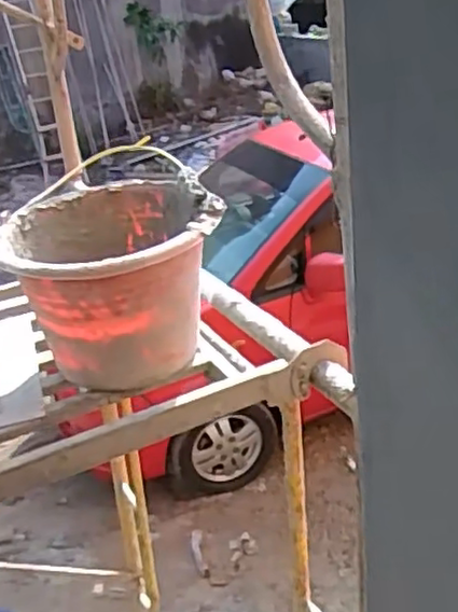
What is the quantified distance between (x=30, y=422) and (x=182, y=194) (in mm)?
356

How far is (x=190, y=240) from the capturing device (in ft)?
2.554

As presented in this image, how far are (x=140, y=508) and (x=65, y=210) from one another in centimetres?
141.6

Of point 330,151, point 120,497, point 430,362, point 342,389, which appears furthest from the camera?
point 120,497

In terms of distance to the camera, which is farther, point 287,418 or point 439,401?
point 287,418

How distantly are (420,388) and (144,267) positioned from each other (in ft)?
1.115

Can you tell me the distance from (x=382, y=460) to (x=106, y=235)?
22.25 inches

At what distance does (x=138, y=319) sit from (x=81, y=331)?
0.069m

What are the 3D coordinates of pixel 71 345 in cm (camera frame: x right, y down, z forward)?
(-18.7, 4.5, 84.6)

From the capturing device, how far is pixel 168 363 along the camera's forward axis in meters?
0.878

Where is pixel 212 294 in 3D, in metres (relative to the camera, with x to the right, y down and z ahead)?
(-0.025, -0.019, 1.104)

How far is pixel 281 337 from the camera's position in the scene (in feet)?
3.226

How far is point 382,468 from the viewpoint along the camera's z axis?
0.566m

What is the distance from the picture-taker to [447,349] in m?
0.529

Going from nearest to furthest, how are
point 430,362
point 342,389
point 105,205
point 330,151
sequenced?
1. point 430,362
2. point 330,151
3. point 342,389
4. point 105,205

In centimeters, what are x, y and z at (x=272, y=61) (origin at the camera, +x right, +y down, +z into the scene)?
(5.1, -28.7, 79.8)

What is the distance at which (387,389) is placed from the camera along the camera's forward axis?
1.800 ft

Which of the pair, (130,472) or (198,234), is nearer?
(198,234)

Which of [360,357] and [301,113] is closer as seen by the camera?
[360,357]

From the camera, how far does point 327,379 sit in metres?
0.880

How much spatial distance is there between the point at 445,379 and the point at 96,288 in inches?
15.78

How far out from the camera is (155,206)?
3.204ft

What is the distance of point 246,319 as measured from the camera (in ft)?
3.461
